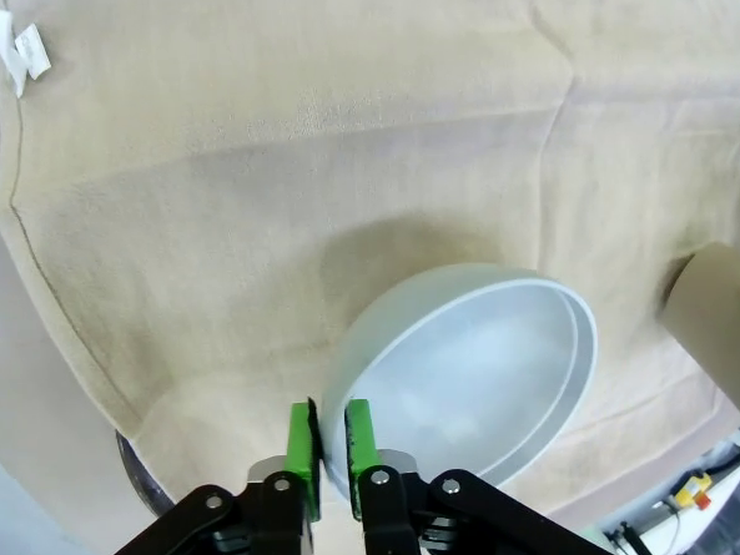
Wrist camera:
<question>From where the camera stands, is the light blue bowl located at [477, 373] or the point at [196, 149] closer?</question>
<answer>the point at [196, 149]</answer>
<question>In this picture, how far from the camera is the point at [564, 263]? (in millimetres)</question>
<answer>about 203 mm</answer>
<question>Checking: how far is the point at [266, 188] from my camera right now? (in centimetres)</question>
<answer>about 15.4 cm</answer>
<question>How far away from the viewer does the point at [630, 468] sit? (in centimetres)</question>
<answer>about 29.6 cm</answer>
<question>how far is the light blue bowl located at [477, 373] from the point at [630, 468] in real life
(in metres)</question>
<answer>about 0.231 m</answer>
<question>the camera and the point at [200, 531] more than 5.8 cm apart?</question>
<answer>yes</answer>
